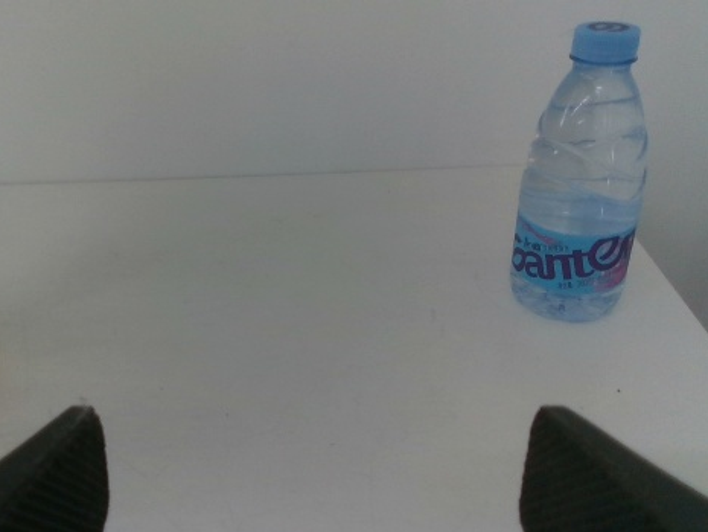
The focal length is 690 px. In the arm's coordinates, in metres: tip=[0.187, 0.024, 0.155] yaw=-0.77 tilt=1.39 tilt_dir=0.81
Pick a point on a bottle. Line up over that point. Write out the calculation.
Bottle: at (580, 191)
Going straight down, the gripper lands: below the image
Gap right in the image ≈ 0.150 m
Gap up in the image ≈ 0.254 m
Image right, in the arm's axes = (cos(yaw), sin(yaw)) = (cos(-0.77), sin(-0.77)) = (0.718, -0.696)
Image up, in the arm's axes = (-sin(yaw), cos(yaw)) = (0.696, 0.718)
Move = gap right · image right + gap up · image up = 0.150 · (0.718, -0.696) + 0.254 · (0.696, 0.718) = (0.284, 0.078) m
Target = tip + move = (0.187, 0.024) + (0.284, 0.078) = (0.471, 0.102) m
Distance to move = √(0.284² + 0.078²) = 0.295 m
Lined up to begin with (within 0.02 m)? 0.295 ≥ 0.02, so no
